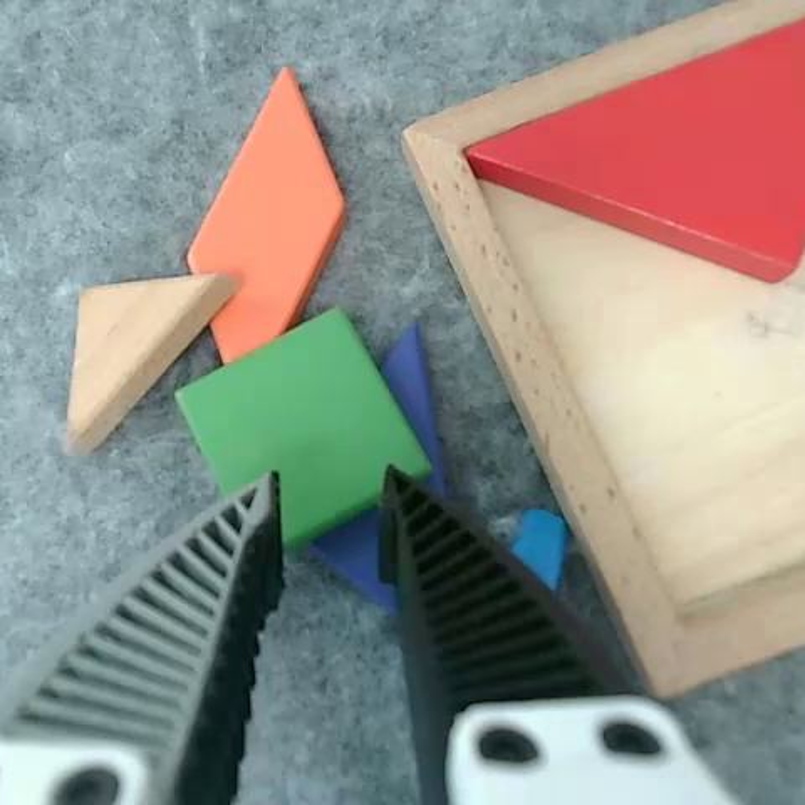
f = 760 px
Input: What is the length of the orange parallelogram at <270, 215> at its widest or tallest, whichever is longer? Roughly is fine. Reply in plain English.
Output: Around 50mm, longest side.
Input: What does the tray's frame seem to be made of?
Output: Light-coloured wood
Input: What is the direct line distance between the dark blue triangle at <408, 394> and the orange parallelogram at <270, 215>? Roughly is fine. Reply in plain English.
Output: It comes to 48mm.
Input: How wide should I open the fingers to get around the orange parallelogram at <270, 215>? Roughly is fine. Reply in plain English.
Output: I'd estimate 27mm.
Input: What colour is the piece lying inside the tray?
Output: The piece inside the tray is red.
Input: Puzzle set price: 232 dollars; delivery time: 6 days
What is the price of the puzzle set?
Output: The puzzle set costs 232 dollars.
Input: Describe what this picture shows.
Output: A two-fingered gripper is poised over a green square among other colourful flat shapes on a grey fuzzy surface, beside a tray holding a red piece.
